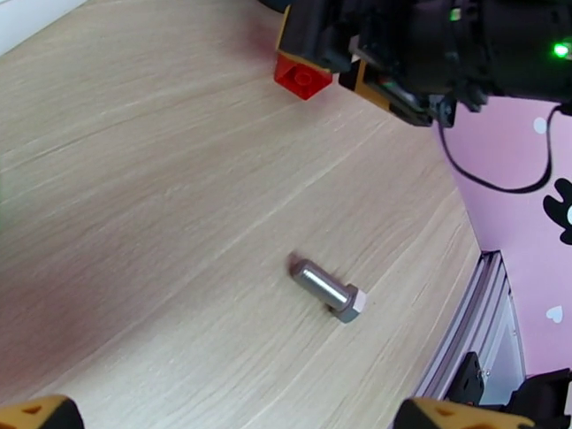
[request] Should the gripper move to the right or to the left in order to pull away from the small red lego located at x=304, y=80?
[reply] left
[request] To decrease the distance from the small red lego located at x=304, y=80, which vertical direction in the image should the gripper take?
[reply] up
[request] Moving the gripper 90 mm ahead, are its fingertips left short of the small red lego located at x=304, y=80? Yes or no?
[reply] yes
